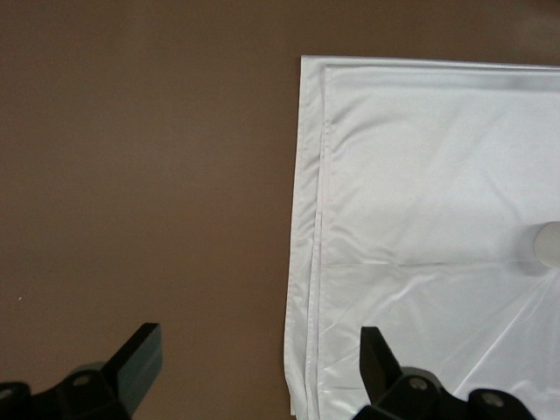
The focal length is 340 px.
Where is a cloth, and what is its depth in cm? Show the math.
Pixel: (426, 185)
Endpoints: (422, 61), (422, 367)
Apparent size = 367 − 61 = 306 px
Physical size ≈ 56.9 cm
Depth = focal length × physical size / apparent size = 340 × 56.9 / 306 = 63.2 cm
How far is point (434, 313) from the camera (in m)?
0.64
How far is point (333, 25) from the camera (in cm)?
58.7
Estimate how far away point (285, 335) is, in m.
0.65
